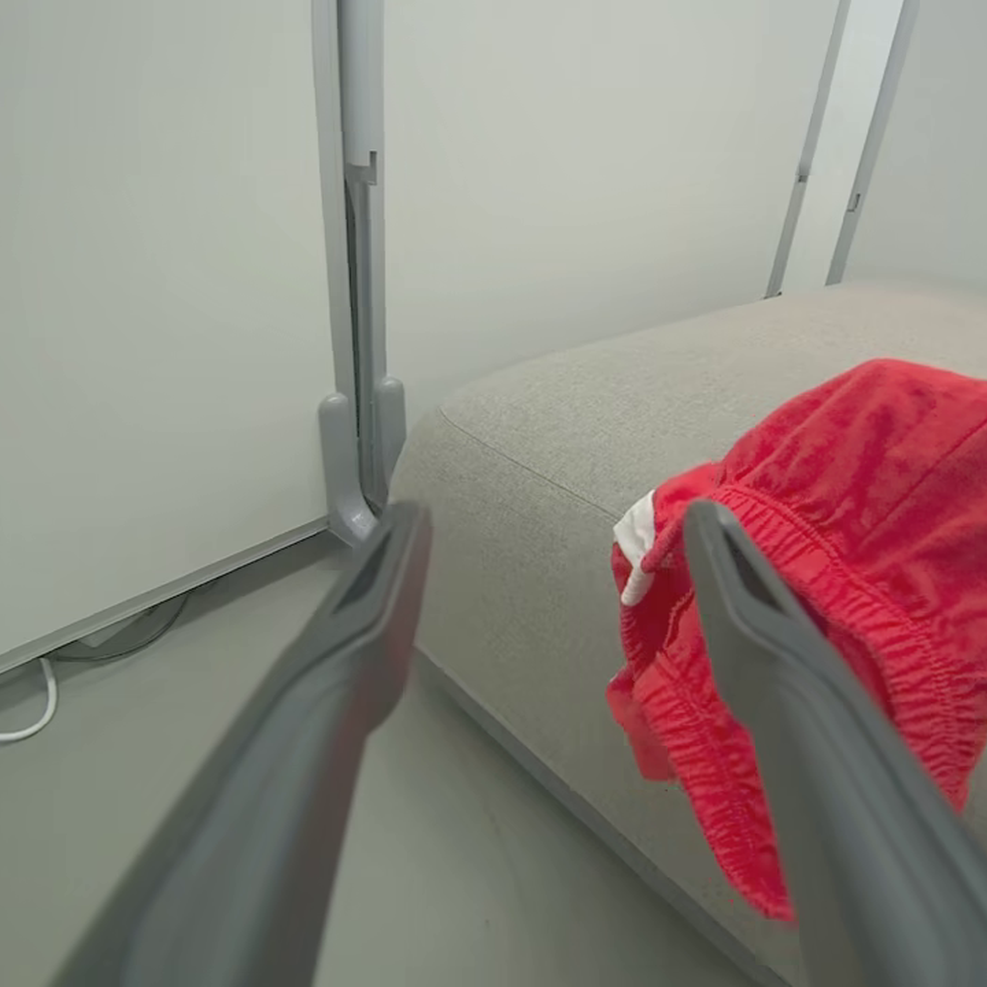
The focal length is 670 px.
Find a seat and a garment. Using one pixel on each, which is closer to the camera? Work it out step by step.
Seat: at (533, 457), depth: about 48.8 cm
Garment: at (899, 488), depth: about 17.2 cm
Compare the depths: 17.2 < 48.8
Answer: garment
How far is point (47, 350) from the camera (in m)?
0.539
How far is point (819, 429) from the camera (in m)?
0.189
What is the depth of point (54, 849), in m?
0.529
